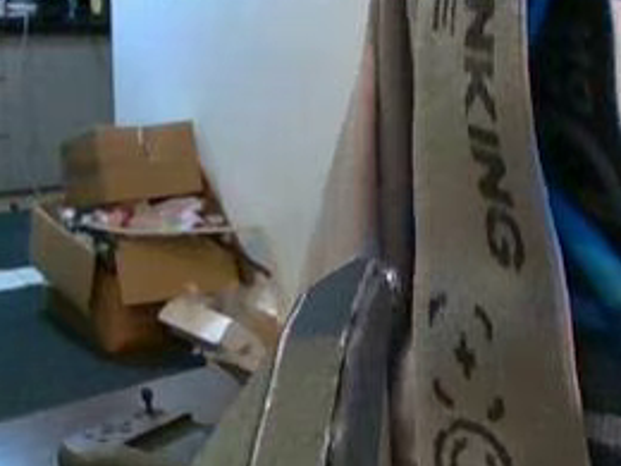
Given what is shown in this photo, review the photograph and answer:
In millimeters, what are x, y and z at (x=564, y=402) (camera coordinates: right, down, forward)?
(29, 19, 110)

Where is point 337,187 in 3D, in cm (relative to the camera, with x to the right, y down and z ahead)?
(0.4, -0.7, 14.1)

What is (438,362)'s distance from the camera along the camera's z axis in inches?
4.68

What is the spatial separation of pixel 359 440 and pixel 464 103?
1.63 inches

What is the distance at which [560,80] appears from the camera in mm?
107

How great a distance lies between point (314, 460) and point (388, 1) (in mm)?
72

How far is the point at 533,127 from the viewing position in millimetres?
102

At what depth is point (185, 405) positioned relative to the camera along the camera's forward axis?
0.769 m

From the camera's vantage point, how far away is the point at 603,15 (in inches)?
3.99

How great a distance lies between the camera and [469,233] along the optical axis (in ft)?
0.365

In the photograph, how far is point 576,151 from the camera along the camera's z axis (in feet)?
0.357

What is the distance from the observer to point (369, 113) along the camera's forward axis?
13.3cm

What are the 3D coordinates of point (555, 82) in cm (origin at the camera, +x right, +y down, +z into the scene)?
(2.8, -1.7, 10.8)

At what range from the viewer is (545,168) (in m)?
0.111
